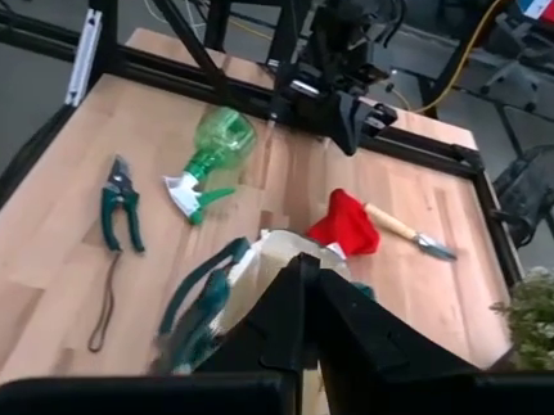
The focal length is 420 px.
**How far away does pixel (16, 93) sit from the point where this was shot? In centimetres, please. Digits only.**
185.5

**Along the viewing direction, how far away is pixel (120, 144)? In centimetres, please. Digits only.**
63.9

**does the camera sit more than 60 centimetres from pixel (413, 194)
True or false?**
true

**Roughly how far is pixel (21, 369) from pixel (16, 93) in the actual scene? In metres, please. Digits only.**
1.849

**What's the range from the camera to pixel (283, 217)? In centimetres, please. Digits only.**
63.6

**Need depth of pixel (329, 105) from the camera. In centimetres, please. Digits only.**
55.7

